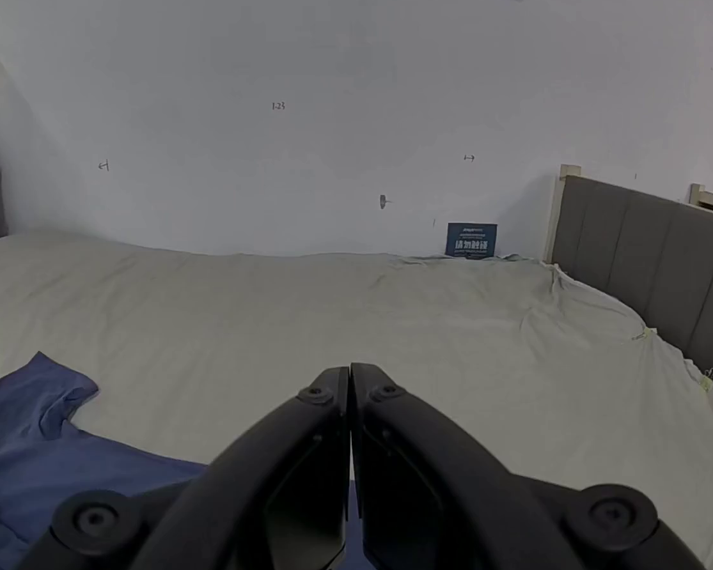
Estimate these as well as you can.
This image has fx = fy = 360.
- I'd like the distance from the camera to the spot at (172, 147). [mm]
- 1014 millimeters
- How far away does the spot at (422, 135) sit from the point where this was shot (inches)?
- 40.8 inches
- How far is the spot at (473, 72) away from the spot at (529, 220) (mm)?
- 537 millimeters
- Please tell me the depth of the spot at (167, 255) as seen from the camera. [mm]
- 1025 millimeters
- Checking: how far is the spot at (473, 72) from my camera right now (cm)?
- 95.8 centimeters
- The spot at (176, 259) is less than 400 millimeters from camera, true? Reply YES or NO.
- NO
